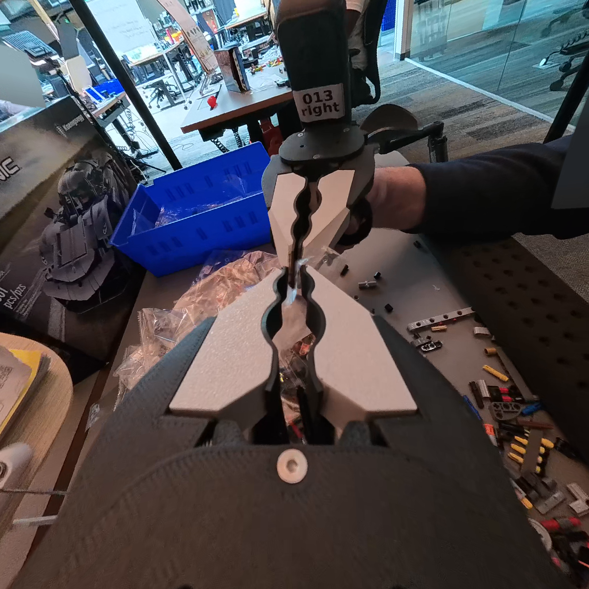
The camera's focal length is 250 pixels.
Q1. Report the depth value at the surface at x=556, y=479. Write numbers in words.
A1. one hundred ninety-five millimetres

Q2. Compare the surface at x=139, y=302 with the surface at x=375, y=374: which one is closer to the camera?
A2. the surface at x=375, y=374

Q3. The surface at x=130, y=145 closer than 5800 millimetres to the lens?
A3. yes

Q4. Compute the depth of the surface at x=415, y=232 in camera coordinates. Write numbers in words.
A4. three hundred thirty-nine millimetres

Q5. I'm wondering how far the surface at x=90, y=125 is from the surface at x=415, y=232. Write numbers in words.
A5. five hundred ninety-seven millimetres

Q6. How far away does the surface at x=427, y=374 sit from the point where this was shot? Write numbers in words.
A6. seventy-two millimetres

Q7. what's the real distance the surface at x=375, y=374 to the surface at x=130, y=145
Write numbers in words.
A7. four thousand thirteen millimetres

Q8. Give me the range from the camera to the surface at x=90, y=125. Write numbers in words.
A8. four hundred fifty-four millimetres

